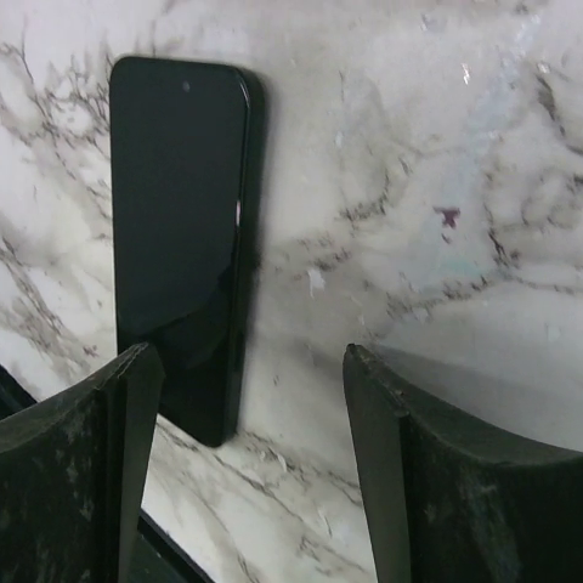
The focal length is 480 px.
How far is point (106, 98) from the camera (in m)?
0.196
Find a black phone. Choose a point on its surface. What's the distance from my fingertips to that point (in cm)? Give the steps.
Where the fingertips would meet: pixel (249, 357), depth ≈ 14.9 cm
Black phone: pixel (187, 120), depth ≈ 15.7 cm
Forward = object depth - fingertip depth = 15.7 - 14.9 = 0.8 cm
Right of the fingertips ≈ -2.1 cm
Down from the fingertips ≈ -7.7 cm
Total distance = √(forward² + right² + down²) = √(0.8² + (-2.1)² + (-7.7)²) = 8.0 cm
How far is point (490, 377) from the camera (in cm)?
12.7
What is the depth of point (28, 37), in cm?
21.8
